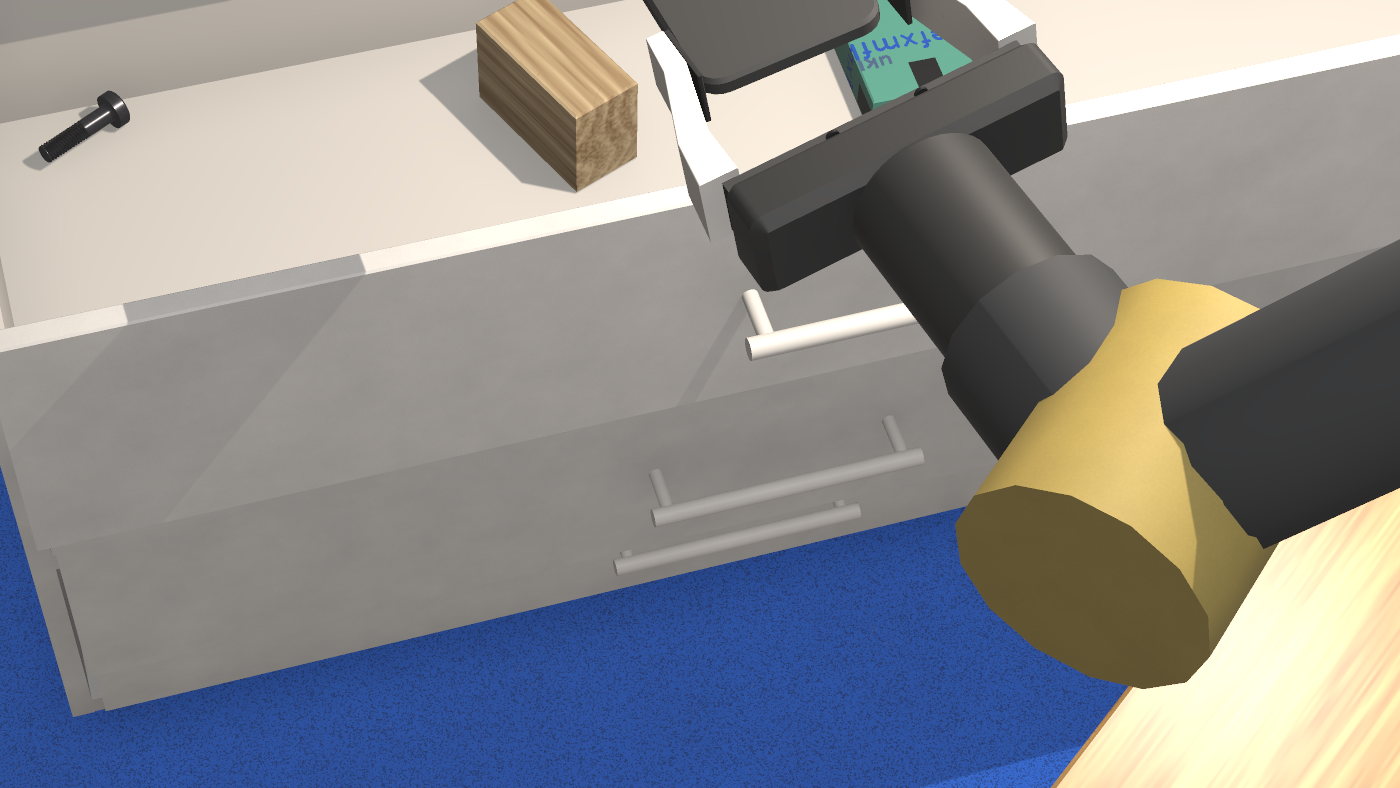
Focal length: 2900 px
Comparing how far the surface at [1285, 754] and the surface at [875, 36] are from the camera, the farther is the surface at [875, 36].
The segment joining the surface at [1265, 786] and the surface at [828, 31] has a length of 30.3 centimeters.
Measured from the camera, the surface at [1265, 786] is 100.3 centimeters away.
The surface at [828, 31] is farther from the camera than the surface at [1276, 538] by 15.7 centimeters.
The Euclidean distance from the surface at [1276, 538] to the surface at [1285, 754] measures 18.1 centimeters.
The surface at [120, 522] is at a depth of 133.1 centimeters.
The distance between the lens and the surface at [552, 13] is 146.2 centimeters.
The estimated distance from the surface at [120, 522] to the surface at [552, 13] is 34.2 centimeters.
